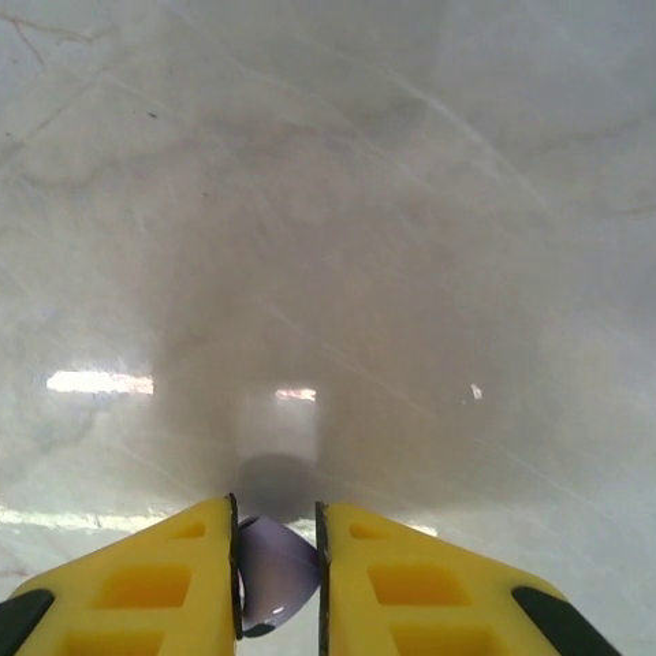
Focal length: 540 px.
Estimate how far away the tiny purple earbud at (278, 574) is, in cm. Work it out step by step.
True size ≈ 1.6 cm
Edges: (275, 522), (282, 623)
Size in the image = √((282 − 275)² + (623 − 522)²) = 101 px
Distance from the camera = focal length × true size ÷ size in the image = 540 × 1.6 ÷ 101 = 8.6 cm
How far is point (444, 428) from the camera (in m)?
0.087
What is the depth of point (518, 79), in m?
0.063
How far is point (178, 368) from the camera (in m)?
0.085
